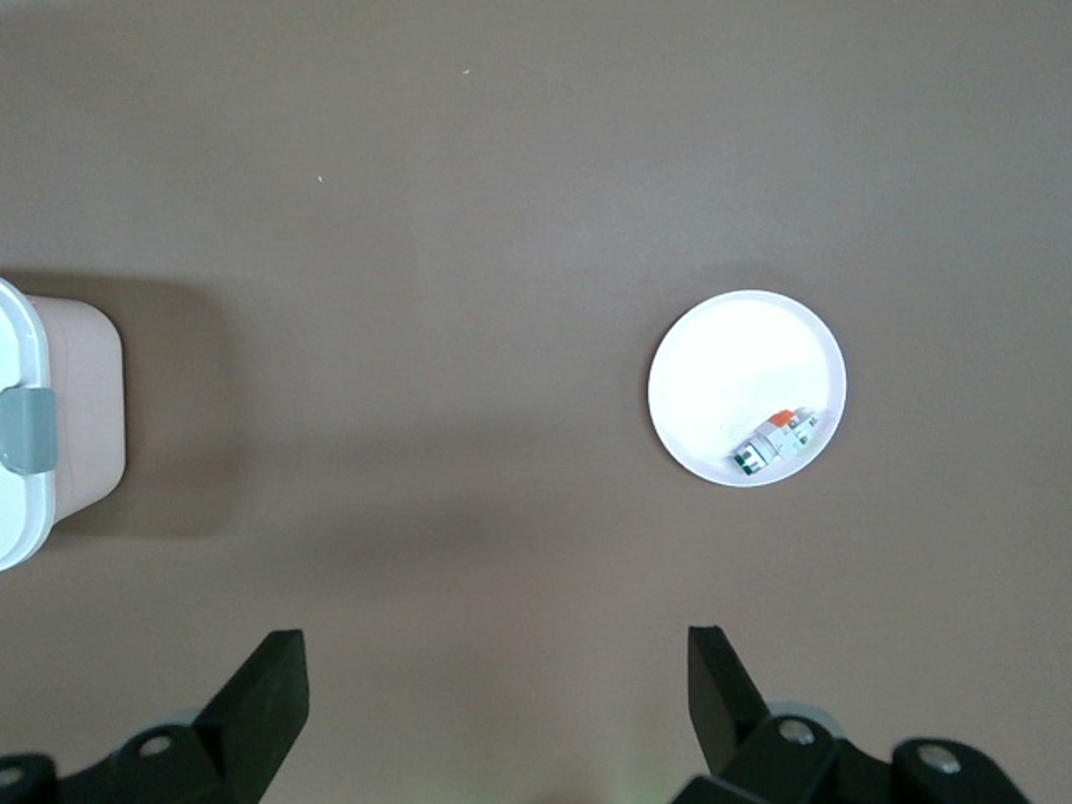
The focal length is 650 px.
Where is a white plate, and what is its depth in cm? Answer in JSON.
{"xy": [749, 355], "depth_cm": 61.4}
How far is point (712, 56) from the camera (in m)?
0.587
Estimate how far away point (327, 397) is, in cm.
63.2
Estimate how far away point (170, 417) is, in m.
0.637
